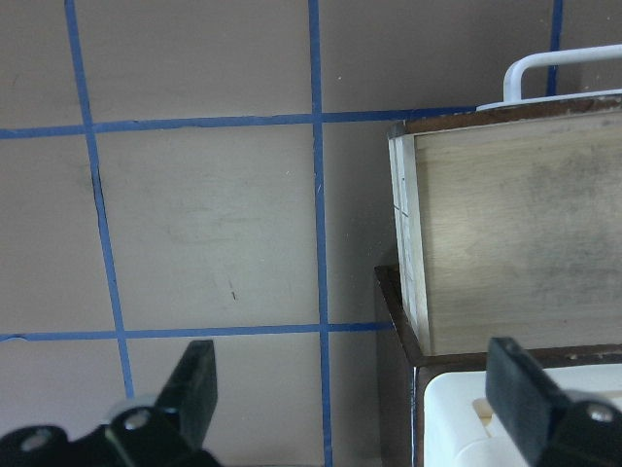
Looking at this frame, how far are the fingertips from the drawer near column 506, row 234? Round it. Write numbers in words.
=> Twenty-six centimetres.
